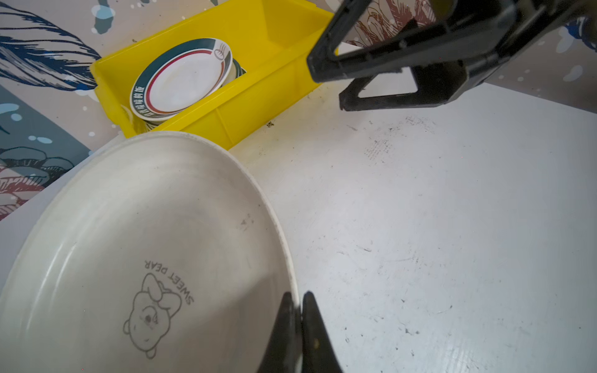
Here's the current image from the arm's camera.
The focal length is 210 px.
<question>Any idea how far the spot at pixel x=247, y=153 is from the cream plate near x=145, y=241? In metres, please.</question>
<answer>Best guess: 0.240 metres.</answer>
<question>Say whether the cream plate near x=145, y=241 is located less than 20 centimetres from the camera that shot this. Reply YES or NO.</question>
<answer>YES.</answer>
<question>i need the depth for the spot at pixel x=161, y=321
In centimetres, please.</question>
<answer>It's about 10.7 centimetres away.</answer>
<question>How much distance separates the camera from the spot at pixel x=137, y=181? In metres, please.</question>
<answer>I'd say 0.134 metres.</answer>
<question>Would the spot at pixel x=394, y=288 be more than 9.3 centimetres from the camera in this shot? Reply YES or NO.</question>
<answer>YES.</answer>
